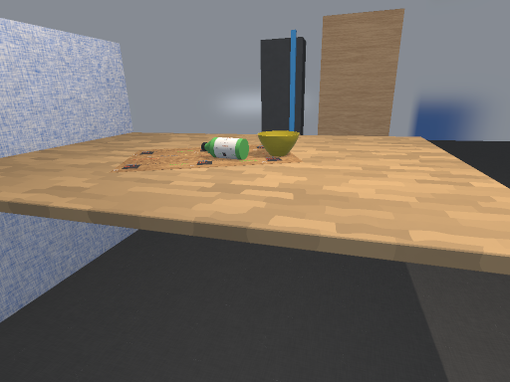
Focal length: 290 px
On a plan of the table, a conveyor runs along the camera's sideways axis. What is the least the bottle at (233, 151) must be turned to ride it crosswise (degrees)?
64
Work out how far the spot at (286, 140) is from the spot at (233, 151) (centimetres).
17
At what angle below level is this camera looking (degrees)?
19
